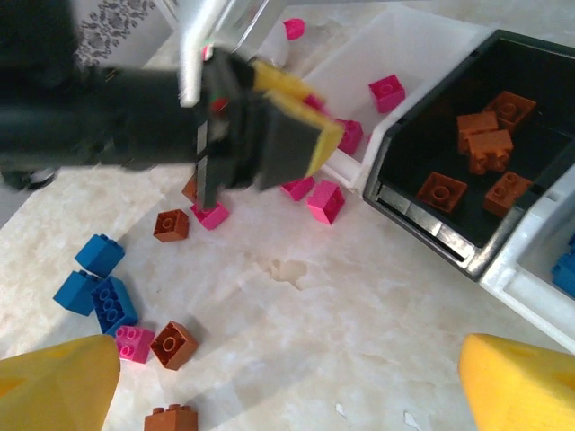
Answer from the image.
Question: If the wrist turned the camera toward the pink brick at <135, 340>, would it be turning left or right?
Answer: left

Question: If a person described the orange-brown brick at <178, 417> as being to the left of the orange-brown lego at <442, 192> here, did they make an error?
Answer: no

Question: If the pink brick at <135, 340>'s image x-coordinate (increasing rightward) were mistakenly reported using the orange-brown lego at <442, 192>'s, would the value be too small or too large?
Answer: too large

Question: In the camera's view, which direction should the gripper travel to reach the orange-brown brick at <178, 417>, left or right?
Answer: left

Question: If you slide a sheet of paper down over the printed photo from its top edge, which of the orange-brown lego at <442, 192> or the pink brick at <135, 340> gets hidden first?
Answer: the orange-brown lego

